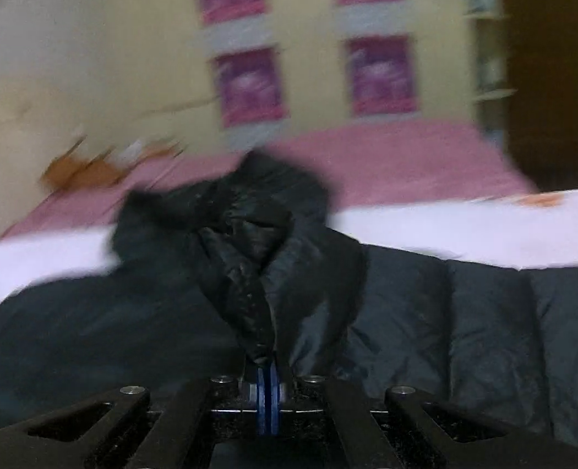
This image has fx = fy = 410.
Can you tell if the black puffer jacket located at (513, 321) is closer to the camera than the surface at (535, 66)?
Yes.
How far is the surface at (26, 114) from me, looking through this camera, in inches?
Approximately 54.2 in.
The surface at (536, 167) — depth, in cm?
Approximately 256.3 cm.
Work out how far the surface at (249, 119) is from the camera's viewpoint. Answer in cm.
Approximately 229.8 cm.
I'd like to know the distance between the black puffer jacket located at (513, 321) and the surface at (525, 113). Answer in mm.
Approximately 2750 mm.
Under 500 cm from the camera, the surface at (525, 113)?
Yes.
